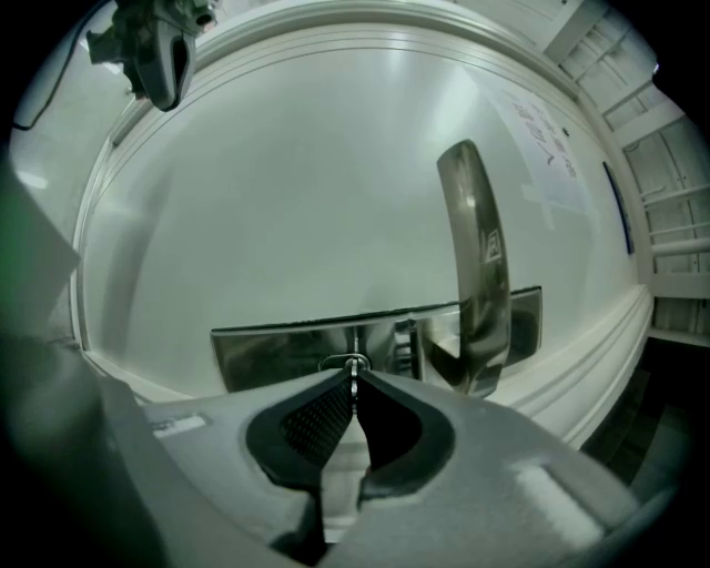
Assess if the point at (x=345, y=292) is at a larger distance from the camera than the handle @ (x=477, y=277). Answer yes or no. Yes.
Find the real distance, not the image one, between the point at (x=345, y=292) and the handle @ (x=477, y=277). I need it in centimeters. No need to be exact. 9cm.
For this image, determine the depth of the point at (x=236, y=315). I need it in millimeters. 131mm.
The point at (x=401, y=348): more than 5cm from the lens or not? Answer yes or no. Yes.
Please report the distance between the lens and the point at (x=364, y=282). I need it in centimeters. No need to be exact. 13cm.
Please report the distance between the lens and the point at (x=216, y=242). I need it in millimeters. 133mm.
